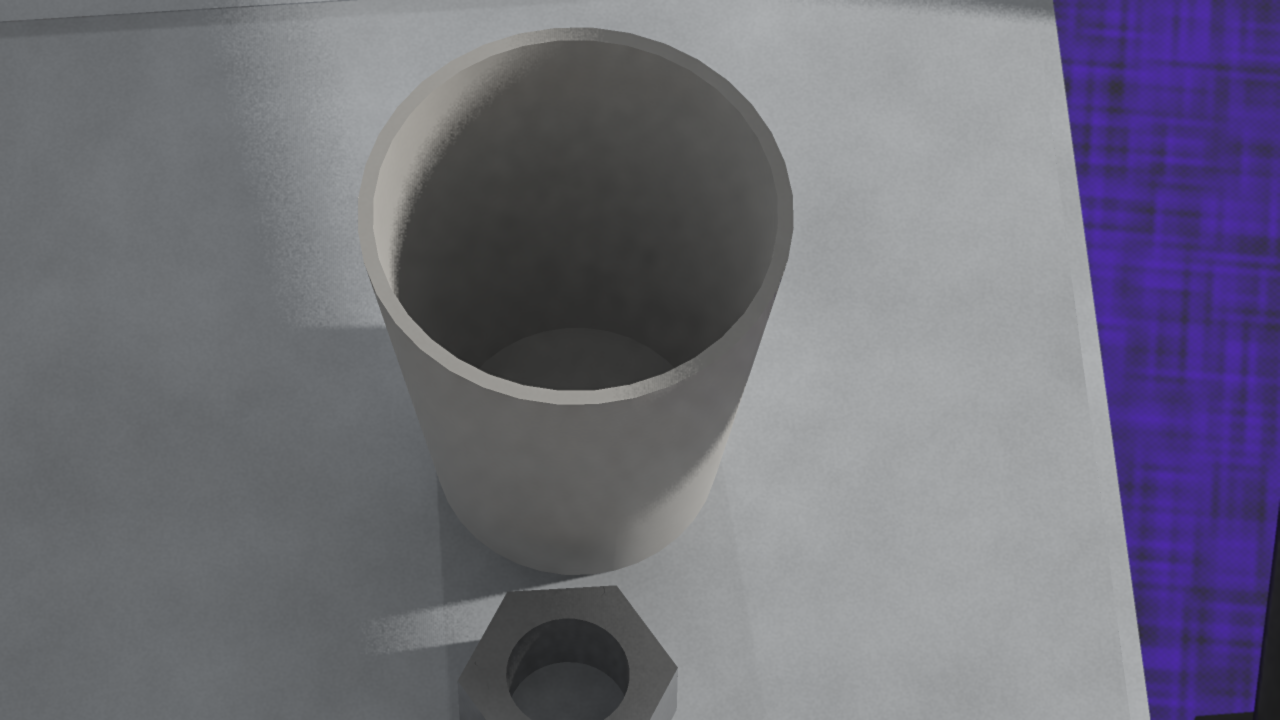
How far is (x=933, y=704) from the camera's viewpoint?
1.14 metres

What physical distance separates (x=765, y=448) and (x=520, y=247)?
0.07m

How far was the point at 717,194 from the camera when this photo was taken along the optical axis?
111.8 cm

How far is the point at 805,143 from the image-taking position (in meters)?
1.21

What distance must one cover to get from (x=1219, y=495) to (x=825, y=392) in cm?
57.9

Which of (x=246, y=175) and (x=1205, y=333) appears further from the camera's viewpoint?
(x=1205, y=333)

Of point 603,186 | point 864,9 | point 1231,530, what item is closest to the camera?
point 603,186

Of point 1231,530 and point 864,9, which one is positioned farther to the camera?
point 1231,530

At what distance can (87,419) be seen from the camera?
3.842 ft

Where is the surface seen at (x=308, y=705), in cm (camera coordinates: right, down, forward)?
(-6.8, 7.1, 114.0)

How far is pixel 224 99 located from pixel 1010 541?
0.650 ft

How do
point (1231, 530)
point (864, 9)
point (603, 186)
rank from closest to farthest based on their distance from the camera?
point (603, 186) < point (864, 9) < point (1231, 530)

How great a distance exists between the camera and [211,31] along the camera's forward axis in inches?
47.92

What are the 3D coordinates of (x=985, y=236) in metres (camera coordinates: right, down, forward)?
(0.074, -0.026, 1.194)

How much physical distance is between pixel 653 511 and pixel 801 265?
3.35 inches

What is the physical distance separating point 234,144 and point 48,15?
0.173ft

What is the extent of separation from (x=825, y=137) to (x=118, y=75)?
15.4 cm

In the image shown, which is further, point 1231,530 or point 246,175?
point 1231,530

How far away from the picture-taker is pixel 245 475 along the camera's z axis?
1.17 meters

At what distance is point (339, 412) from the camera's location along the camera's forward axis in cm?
117.2

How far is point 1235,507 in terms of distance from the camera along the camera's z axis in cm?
173.4

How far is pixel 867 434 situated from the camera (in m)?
1.17

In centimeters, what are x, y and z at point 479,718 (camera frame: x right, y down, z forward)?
(-3.2, 7.2, 112.0)
